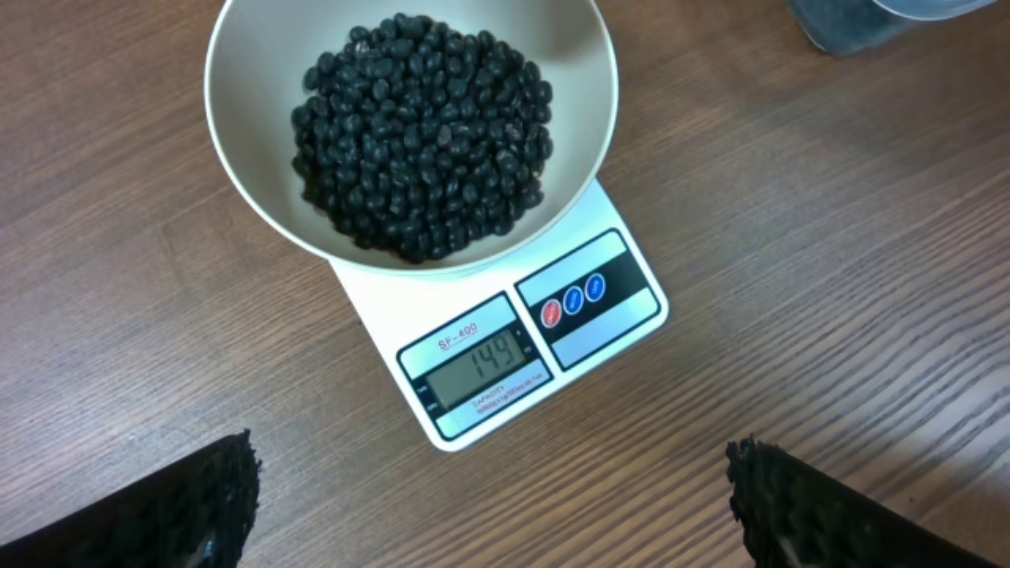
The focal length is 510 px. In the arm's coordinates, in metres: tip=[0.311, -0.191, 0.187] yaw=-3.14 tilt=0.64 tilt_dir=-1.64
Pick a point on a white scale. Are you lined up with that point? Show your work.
White scale: pixel (490, 336)
Where the gripper would land if lowered vertically: (485, 410)
Gap right in the picture ≈ 0.001 m
Gap up in the picture ≈ 0.040 m
Picture right, in the arm's axes = (cos(yaw), sin(yaw)) = (cos(-3.14), sin(-3.14)) = (-1.000, -0.002)
Picture up, in the arm's axes = (-sin(yaw), cos(yaw)) = (0.002, -1.000)
Move = gap right · picture right + gap up · picture up = 0.001 · (-1.000, -0.002) + 0.040 · (0.002, -1.000) = (-0.001, -0.040) m
Goal = tip + move = (0.311, -0.191) + (-0.001, -0.040) = (0.310, -0.231) m
Distance to move = √((-0.001)² + (-0.040)²) = 0.040 m
Lined up (within 0.02 m)? 0.040 ≥ 0.02, so no
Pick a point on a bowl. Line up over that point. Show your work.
Bowl: pixel (272, 38)
Where the gripper would land if lowered vertically: (485, 410)
Gap right in the picture ≈ -0.102 m
Gap up in the picture ≈ 0.168 m
Picture right, in the arm's axes = (cos(yaw), sin(yaw)) = (cos(-3.14), sin(-3.14)) = (-1.000, -0.002)
Picture up, in the arm's axes = (-sin(yaw), cos(yaw)) = (0.002, -1.000)
Move = gap right · picture right + gap up · picture up = -0.102 · (-1.000, -0.002) + 0.168 · (0.002, -1.000) = (0.102, -0.168) m
Goal = tip + move = (0.311, -0.191) + (0.102, -0.168) = (0.413, -0.359) m
Distance to move = √(0.102² + (-0.168)²) = 0.197 m
Lined up already (within 0.02 m)? 0.197 ≥ 0.02, so no
